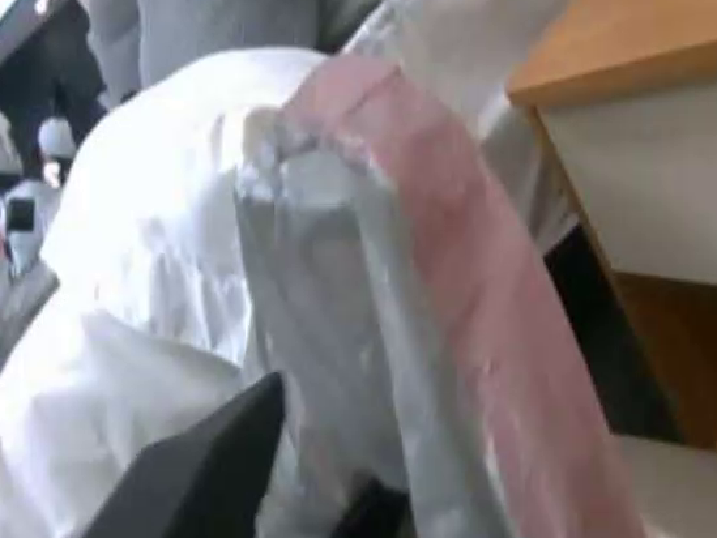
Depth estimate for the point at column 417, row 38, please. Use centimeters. 58.9 centimeters
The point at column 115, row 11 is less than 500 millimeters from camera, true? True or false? false
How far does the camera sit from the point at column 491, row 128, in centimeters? 59.2 centimeters
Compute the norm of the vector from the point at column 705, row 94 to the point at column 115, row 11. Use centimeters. 123.4 centimeters
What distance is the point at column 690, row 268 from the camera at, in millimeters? 469 millimeters
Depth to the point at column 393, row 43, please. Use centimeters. 58.5 centimeters
